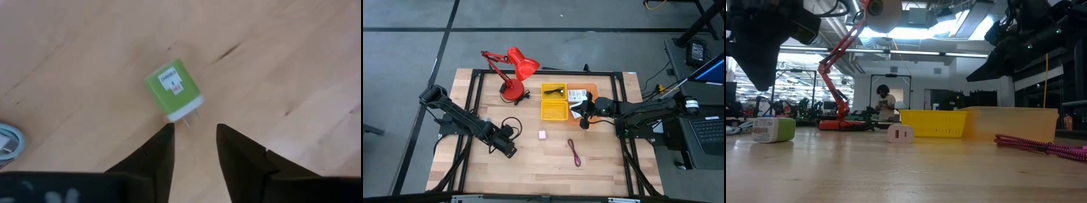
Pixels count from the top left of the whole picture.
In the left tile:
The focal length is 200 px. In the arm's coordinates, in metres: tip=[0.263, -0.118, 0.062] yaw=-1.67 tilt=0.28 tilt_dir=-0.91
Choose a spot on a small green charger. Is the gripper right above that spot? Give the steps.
Small green charger: at (173, 90)
Where the gripper would land: (178, 119)
Gap right in the picture ≈ -0.003 m
Gap up in the picture ≈ 0.020 m
Picture right, in the arm's axes = (cos(yaw), sin(yaw)) = (cos(-1.67), sin(-1.67)) = (-0.099, -0.995)
Picture up, in the arm's axes = (-sin(yaw), cos(yaw)) = (0.995, -0.099)
Move = gap right · picture right + gap up · picture up = -0.003 · (-0.099, -0.995) + 0.020 · (0.995, -0.099) = (0.020, 0.001) m
New position = tip + move = (0.263, -0.118) + (0.020, 0.001) = (0.283, -0.117) m
Length of the move = √(0.020² + 0.001²) = 0.02002 m
Lined up (within 0.02 m)? 0.02002 ≥ 0.02, so no
